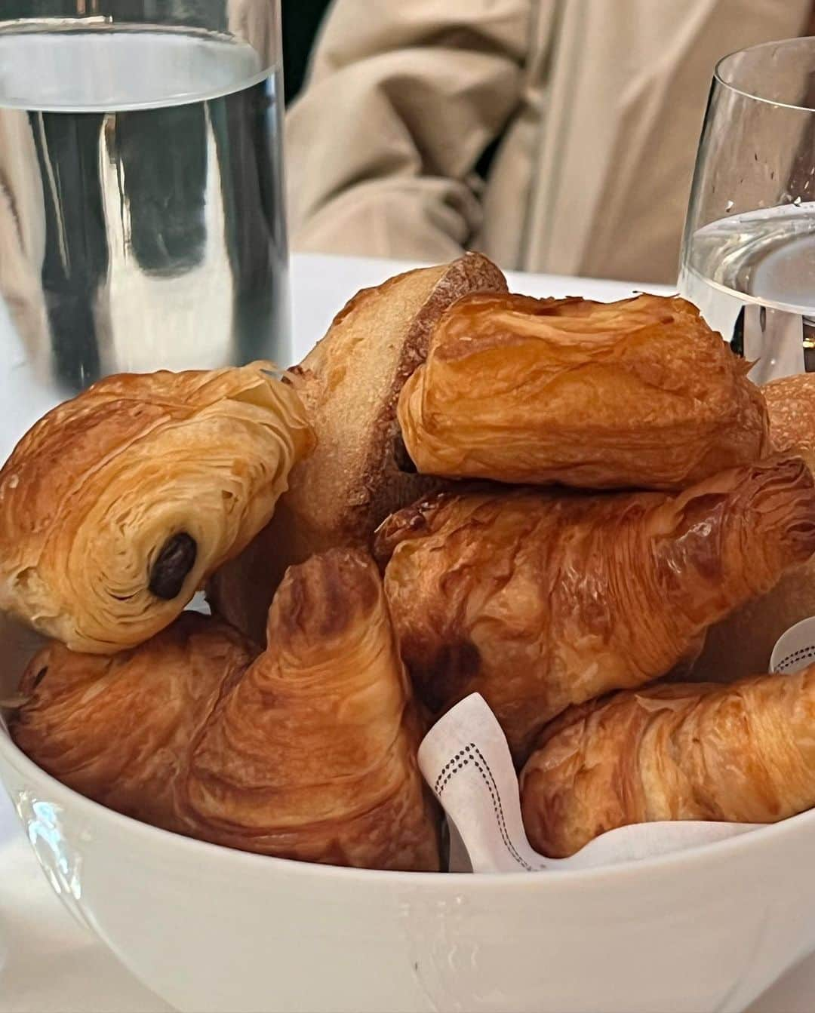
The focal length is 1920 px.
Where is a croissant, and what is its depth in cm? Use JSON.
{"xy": [251, 726], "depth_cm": 41.4}
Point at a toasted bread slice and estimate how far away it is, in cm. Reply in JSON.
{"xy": [352, 433], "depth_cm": 49.0}
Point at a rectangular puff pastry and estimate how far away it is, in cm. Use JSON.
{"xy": [581, 394], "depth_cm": 43.4}
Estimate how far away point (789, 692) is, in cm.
41.6
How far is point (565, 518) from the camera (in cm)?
44.8
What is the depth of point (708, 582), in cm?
43.0
